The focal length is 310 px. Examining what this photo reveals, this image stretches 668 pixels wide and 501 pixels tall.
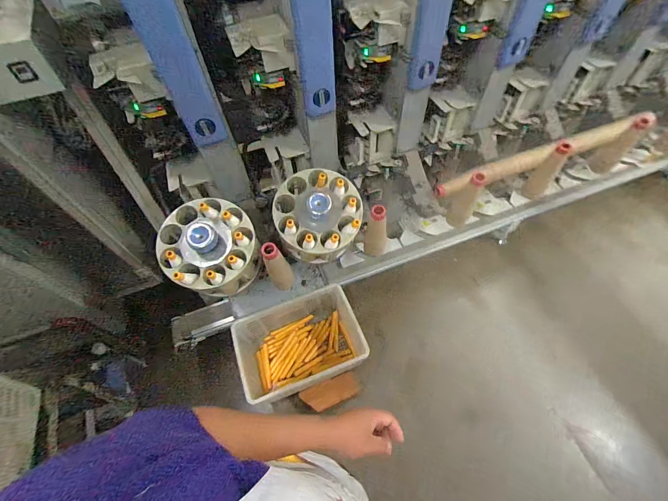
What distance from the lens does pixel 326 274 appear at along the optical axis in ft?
4.64

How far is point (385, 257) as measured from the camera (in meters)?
1.51

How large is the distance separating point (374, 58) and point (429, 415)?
1.32 metres

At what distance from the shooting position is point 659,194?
1.87 meters

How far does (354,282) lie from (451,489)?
887 millimetres

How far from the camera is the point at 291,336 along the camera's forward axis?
149.7 centimetres

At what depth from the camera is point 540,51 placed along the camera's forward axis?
108.7 cm

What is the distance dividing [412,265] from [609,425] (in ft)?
3.35

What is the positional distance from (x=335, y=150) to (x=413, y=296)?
3.249 ft

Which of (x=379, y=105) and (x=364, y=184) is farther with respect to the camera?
(x=364, y=184)

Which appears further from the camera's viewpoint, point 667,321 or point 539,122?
point 667,321

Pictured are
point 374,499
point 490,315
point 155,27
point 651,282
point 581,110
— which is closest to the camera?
point 155,27

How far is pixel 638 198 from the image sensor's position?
6.325 ft

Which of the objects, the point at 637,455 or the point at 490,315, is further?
the point at 490,315

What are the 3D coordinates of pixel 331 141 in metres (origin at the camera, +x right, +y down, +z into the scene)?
(-0.009, -0.351, 1.005)

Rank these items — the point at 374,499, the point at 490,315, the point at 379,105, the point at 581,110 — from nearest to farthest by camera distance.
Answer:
the point at 379,105 → the point at 374,499 → the point at 581,110 → the point at 490,315

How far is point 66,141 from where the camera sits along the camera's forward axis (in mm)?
870

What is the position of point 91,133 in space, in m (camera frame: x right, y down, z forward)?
(-0.699, -0.339, 0.901)

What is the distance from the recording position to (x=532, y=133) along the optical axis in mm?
1302

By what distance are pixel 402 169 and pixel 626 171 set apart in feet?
4.80

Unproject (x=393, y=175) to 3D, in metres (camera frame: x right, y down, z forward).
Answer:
(0.237, -0.301, 1.249)

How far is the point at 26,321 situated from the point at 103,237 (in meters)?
0.31

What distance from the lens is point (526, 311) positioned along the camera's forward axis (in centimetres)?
161.8
